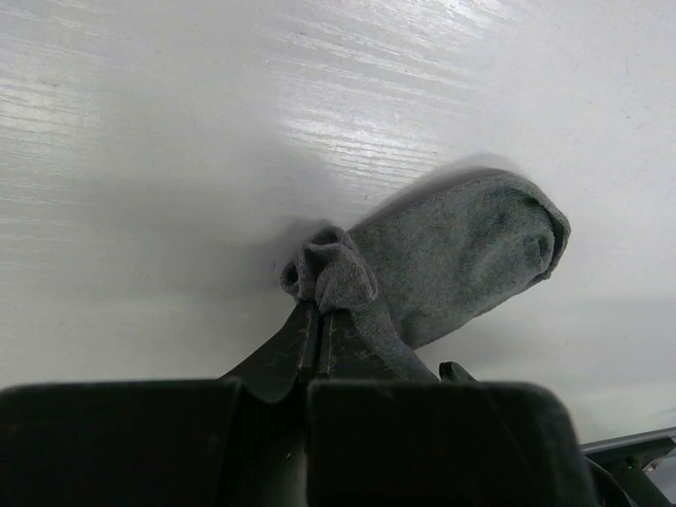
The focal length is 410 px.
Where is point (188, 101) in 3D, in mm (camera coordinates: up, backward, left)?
(42, -110, 41)

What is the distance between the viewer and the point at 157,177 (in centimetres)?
11.9

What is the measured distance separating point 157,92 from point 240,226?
4.7 cm

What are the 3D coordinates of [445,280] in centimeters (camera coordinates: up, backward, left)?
(-0.9, -17.5, -4.4)

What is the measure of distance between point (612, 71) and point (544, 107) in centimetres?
2.8

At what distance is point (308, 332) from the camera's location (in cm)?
10.5

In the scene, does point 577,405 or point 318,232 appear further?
point 577,405

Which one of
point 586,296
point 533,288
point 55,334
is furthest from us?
point 586,296

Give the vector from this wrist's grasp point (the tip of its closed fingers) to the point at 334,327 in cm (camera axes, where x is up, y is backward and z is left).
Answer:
(-0.2, 4.1, -0.4)

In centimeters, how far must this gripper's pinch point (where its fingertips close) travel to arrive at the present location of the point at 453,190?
6.3

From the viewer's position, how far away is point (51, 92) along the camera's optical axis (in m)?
0.099

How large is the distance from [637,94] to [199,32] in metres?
0.158

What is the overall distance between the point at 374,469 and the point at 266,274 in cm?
12.6

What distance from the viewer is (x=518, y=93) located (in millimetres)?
139

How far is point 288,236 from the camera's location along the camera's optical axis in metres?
0.145

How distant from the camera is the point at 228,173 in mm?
125

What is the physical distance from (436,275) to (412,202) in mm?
36

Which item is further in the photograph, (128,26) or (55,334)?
(55,334)

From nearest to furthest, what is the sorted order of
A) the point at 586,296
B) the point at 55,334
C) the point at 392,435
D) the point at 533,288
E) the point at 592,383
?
the point at 392,435 → the point at 55,334 → the point at 533,288 → the point at 586,296 → the point at 592,383

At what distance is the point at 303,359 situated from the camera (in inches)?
3.46

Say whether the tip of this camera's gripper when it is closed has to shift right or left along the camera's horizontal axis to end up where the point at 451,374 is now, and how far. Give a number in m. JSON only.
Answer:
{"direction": "right", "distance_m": 0.046}

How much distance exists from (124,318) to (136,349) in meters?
0.016

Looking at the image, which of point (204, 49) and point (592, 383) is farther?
point (592, 383)

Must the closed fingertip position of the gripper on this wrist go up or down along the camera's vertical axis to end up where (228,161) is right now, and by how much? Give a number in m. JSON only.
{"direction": "up", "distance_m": 0.045}

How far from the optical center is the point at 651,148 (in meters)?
0.176

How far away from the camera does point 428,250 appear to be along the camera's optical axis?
0.539 feet

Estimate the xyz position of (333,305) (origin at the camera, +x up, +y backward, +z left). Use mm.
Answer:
(-14, -128, 2)
